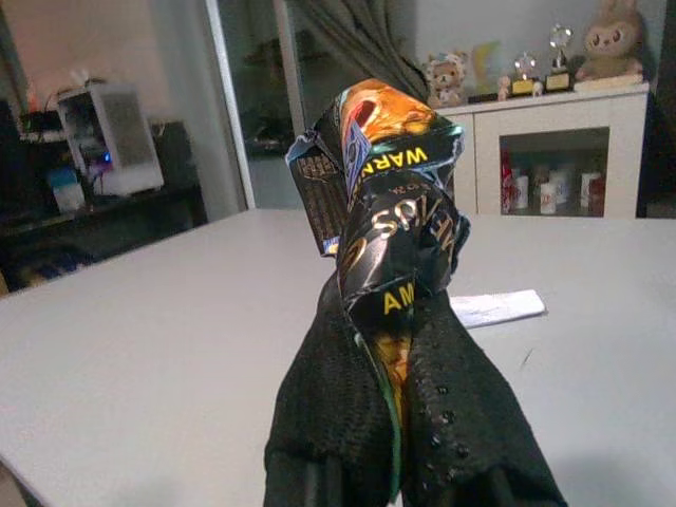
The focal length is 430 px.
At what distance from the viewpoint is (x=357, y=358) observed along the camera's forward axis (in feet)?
0.209

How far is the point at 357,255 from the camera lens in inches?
2.67

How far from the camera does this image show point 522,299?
16.03 inches

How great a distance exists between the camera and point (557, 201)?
1.037 m

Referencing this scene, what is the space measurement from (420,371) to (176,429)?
0.299 metres

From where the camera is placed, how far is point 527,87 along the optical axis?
44.96 inches

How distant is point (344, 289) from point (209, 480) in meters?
0.246

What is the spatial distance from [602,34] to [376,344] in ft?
4.177

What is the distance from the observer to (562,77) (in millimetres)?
1101

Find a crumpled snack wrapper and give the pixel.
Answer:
(391, 210)

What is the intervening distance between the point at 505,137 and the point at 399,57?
51.6 cm

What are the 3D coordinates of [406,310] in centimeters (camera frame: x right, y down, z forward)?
(1.0, 0.9, 6.6)

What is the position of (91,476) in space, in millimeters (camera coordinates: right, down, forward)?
(-162, 144, 277)

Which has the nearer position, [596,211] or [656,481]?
[656,481]

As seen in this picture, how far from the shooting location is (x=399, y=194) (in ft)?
0.242

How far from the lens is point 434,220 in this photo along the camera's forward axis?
0.237 feet

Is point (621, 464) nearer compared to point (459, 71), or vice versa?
point (621, 464)

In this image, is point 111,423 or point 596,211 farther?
point 596,211
